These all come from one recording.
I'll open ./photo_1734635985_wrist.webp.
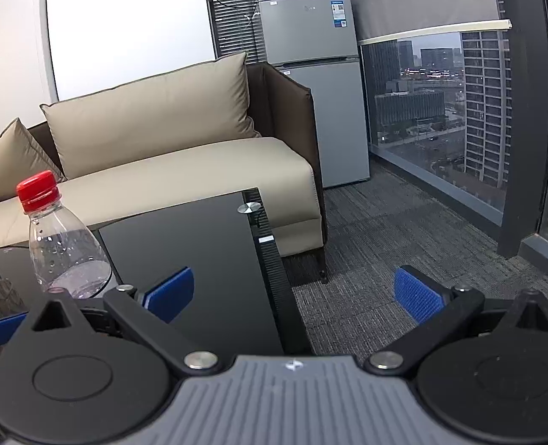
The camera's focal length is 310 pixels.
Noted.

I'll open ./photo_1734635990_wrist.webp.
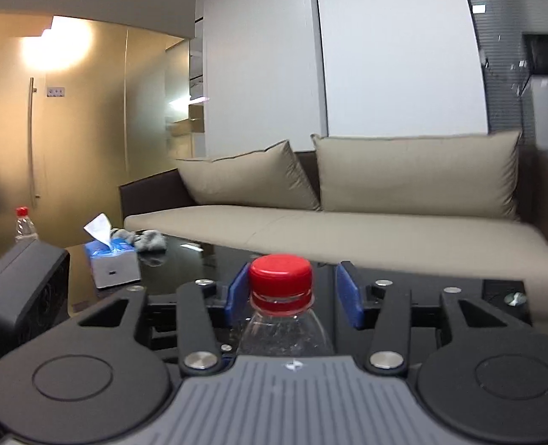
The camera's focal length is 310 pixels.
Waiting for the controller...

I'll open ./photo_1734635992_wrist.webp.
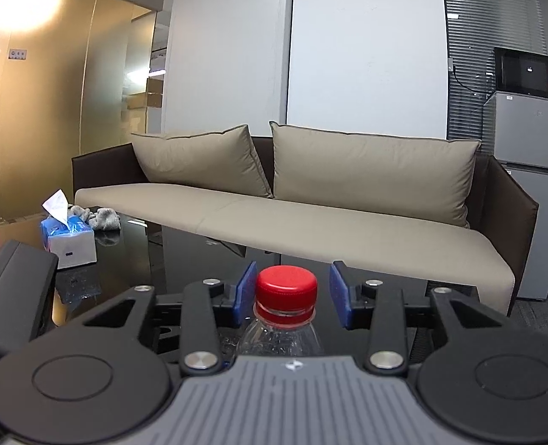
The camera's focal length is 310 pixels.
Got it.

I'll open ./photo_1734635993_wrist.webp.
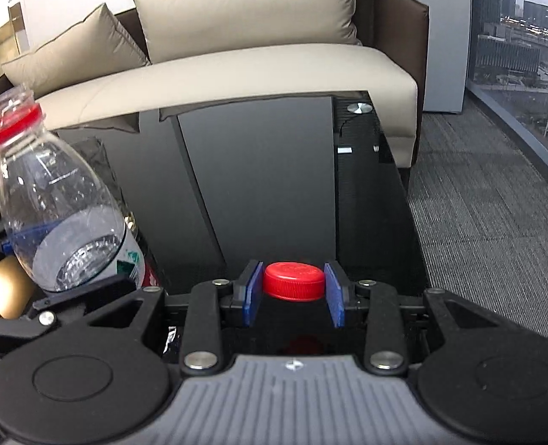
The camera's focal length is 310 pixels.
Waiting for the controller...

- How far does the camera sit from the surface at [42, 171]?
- Roughly 0.1 m from the viewpoint.
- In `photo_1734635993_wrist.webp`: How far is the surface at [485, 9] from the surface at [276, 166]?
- It comes to 1.6 m.
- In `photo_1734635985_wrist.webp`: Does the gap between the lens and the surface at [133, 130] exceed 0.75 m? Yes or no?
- Yes.
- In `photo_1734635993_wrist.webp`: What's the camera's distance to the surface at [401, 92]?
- About 0.7 m from the camera.
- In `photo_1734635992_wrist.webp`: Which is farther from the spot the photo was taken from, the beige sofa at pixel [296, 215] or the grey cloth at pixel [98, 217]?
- It's the beige sofa.
